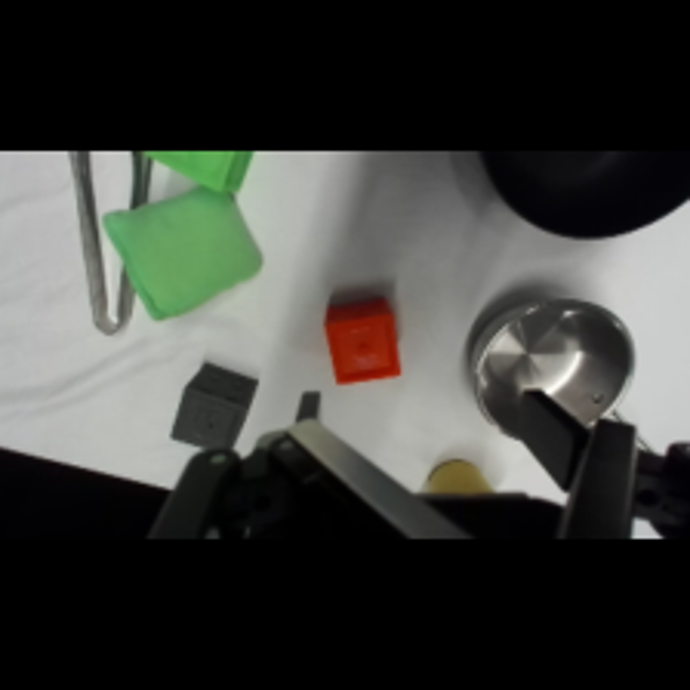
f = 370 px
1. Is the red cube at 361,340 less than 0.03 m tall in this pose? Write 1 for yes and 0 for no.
0
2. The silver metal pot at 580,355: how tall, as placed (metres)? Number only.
0.050
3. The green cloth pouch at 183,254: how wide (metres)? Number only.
0.096
